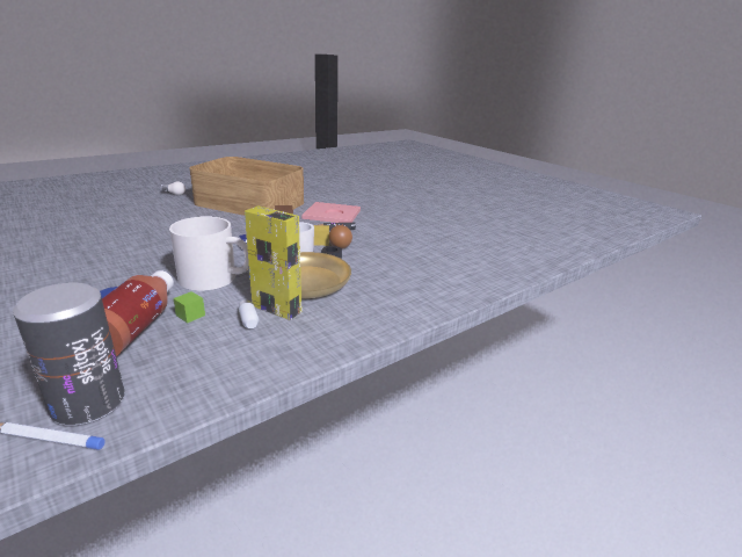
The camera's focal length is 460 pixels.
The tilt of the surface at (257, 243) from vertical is 0°.
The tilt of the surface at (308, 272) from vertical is 89°.
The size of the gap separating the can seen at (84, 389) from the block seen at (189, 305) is 12.7 cm.
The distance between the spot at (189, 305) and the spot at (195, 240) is 10.2 cm.
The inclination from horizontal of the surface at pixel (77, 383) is 90°.
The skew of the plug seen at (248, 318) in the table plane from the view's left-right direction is 67°.
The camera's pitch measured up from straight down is 63°.
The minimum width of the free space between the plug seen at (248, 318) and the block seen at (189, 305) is 4.4 cm.
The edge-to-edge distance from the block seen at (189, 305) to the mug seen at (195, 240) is 5.2 cm.
